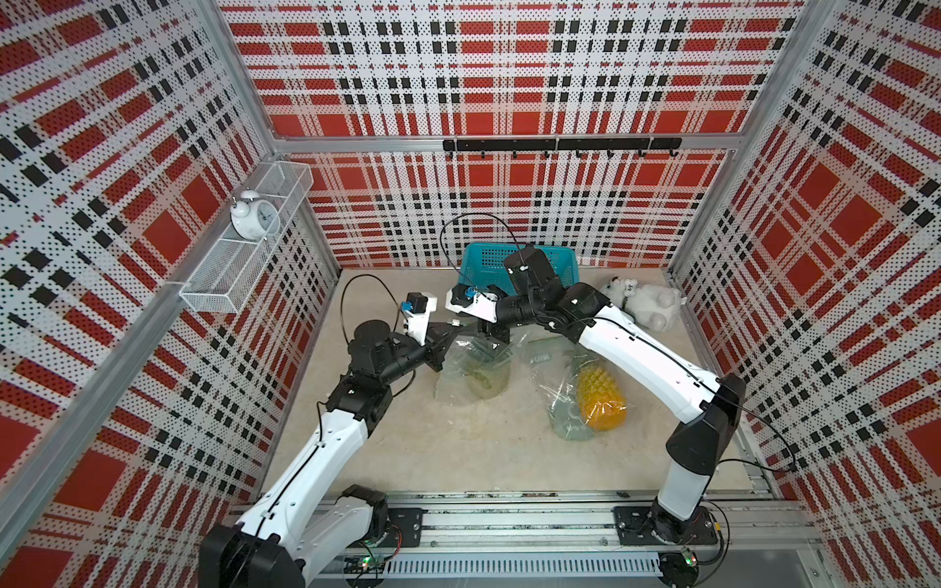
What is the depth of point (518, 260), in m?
0.555
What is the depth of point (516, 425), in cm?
90.2
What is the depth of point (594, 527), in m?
0.760
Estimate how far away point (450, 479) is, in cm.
82.0
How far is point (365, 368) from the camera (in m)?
0.569
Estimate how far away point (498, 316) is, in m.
0.626
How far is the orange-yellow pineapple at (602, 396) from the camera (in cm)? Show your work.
Actual span: about 16.2 cm
Edge pixels: (591, 363), (613, 430)
Span in the image = sqrt((613 - 591)^2 + (430 - 363)^2) = 71 px
Focal length: about 360 px
Depth = focal length * actual span / span in the image = 360 * 16.2 / 71 = 82.1 cm
